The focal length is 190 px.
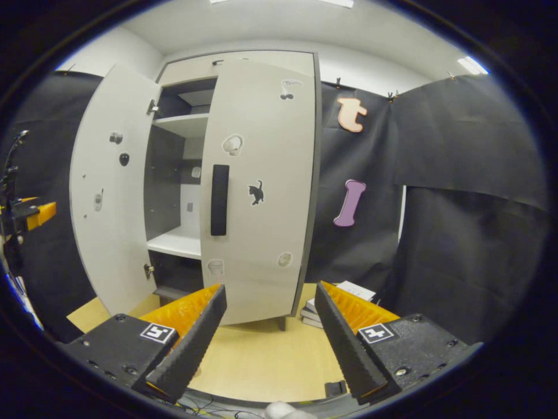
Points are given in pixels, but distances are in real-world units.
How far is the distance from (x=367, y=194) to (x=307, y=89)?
0.770 m

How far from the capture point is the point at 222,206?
34.8 cm

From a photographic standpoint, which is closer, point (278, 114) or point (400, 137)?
point (278, 114)

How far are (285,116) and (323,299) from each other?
420 millimetres

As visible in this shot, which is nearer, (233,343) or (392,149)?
(233,343)

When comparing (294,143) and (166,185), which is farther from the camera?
(166,185)

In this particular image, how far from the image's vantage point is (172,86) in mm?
400

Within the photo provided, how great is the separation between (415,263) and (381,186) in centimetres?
53.9

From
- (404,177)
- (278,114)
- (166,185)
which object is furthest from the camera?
(404,177)

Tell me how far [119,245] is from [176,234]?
0.910 ft

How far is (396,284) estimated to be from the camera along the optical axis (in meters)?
0.875

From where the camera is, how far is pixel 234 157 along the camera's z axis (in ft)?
1.185

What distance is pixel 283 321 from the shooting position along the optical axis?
0.617 metres

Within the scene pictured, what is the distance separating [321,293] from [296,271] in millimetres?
363

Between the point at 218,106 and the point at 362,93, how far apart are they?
41.53 inches

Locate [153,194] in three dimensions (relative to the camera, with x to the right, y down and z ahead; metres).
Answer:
(-0.409, -0.060, 0.505)

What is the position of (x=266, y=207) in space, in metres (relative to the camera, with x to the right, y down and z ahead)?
(-0.028, -0.005, 0.412)

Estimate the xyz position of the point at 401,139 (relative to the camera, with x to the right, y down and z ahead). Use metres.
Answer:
(0.747, -0.477, 0.870)

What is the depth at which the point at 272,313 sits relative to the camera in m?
0.475

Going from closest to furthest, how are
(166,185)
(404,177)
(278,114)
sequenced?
(278,114) < (166,185) < (404,177)

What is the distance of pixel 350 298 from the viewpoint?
0.363ft

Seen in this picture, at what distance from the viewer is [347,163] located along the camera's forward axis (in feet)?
3.142

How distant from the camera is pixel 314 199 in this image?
1.480 ft
